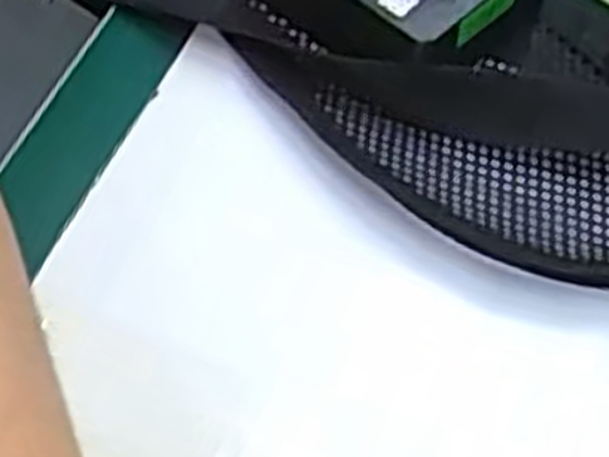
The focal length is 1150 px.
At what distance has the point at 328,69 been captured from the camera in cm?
35.7

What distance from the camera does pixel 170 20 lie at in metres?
0.377

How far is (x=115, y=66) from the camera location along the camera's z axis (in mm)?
382

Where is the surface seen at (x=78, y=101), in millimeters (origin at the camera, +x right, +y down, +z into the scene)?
(-74, -42, 379)

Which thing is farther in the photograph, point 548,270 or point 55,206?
point 55,206

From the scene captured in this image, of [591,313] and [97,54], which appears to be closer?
[591,313]

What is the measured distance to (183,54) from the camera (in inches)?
14.66

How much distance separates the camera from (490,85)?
0.343 metres

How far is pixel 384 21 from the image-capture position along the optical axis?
349 mm

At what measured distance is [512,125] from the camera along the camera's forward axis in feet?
1.144

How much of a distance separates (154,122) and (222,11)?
0.044 m

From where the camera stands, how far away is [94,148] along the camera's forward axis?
1.204 feet

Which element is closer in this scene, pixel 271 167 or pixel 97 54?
pixel 271 167

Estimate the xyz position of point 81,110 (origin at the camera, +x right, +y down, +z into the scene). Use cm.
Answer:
(-7.3, -3.8, 37.6)

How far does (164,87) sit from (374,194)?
3.11 inches

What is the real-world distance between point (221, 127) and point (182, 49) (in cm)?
3.3

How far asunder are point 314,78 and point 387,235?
0.192 feet

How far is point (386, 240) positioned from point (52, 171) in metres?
0.109

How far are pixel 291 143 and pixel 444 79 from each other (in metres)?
0.051

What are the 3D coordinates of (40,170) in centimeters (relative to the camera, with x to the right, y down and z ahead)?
(-8.4, -1.9, 36.8)

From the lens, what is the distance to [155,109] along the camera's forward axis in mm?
365
